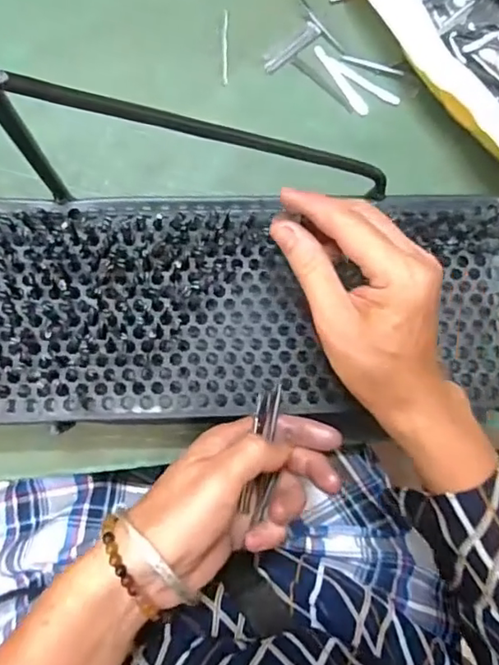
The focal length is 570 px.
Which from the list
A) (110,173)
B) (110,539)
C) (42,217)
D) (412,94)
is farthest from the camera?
(412,94)

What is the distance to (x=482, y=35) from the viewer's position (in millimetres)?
452

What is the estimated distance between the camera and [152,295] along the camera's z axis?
14.51 inches

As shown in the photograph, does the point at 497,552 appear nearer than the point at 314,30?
Yes

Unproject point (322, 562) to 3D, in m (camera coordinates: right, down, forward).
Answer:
(0.052, 0.166, 0.437)

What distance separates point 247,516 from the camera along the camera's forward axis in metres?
0.34

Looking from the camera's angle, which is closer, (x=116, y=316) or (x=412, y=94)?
(x=116, y=316)

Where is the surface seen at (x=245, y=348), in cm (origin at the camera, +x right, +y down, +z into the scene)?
(-0.3, 1.0, 37.5)

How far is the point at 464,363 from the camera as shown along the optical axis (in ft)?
1.26

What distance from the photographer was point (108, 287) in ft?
1.20

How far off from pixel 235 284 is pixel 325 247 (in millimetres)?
87

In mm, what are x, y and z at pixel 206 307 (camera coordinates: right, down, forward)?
(-28, -17, 374)

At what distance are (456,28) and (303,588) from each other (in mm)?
447

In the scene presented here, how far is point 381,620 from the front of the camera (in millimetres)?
400

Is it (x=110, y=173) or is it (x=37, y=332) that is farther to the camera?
(x=110, y=173)

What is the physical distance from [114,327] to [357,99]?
0.28 metres

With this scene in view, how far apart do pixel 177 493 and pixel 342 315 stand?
122 millimetres

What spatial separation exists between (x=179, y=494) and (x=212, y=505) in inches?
0.68

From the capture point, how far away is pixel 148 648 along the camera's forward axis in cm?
36.6

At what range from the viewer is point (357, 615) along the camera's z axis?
1.286 feet

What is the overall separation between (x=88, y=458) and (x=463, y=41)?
445mm

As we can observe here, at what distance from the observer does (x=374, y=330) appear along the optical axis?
28.9cm

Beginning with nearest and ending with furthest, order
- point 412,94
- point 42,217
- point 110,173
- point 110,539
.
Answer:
point 110,539 < point 42,217 < point 110,173 < point 412,94
